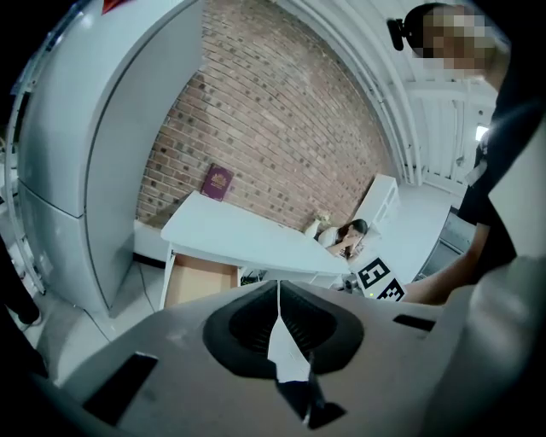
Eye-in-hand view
What is the depth value of the spot at (368, 215)?
(A) 5.76 m (B) 0.69 m (C) 2.84 m (D) 1.41 m
D
Find the depth of the spot at (368, 252).
(A) 5.14 m (B) 1.88 m (C) 3.11 m (D) 1.13 m
B
Need to know the nearer one: the spot at (380, 295) or the spot at (322, 195).
(A) the spot at (380, 295) (B) the spot at (322, 195)
A
Which is closer to where the photo was taken from, the spot at (195, 192) or the spot at (307, 128)?
(A) the spot at (307, 128) (B) the spot at (195, 192)
B
Find the distance between the spot at (311, 195) and the camera.
(A) 2.23 m (B) 1.21 m (C) 0.66 m
B
dist the spot at (380, 295) to the spot at (195, 192)?
(A) 0.23 m (B) 0.47 m (C) 0.96 m (D) 1.94 m
C
